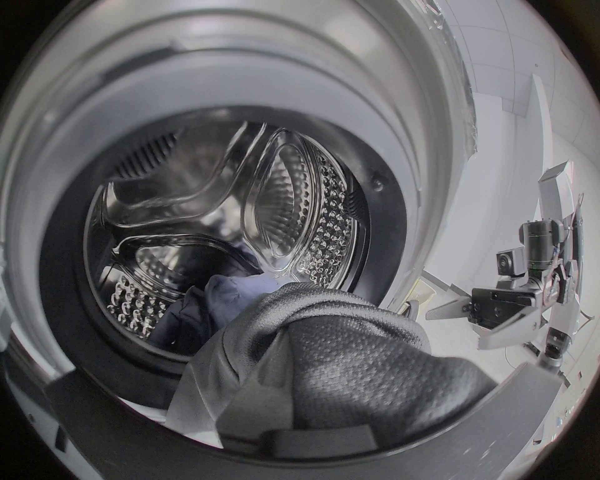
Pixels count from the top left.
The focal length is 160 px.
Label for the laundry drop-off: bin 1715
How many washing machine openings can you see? Just one.
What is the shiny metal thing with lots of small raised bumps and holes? A washing machine drum.
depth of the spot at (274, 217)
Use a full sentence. Seen from the camera, the spot at (274, 217) lies at a depth of 40.7 cm.
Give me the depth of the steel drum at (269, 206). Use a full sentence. The camera is separated from the steel drum at (269, 206) by 38.2 cm.
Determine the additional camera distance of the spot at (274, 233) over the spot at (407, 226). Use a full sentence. The depth of the spot at (274, 233) minus the depth of the spot at (407, 226) comes out to 30.5 cm.
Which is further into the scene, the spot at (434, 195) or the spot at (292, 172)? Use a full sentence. Out of the spot at (434, 195) and the spot at (292, 172), the one further from the camera is the spot at (292, 172).
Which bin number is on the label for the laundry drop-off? Bin 1715.
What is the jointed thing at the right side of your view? It looks like a robot arm with a gripper.
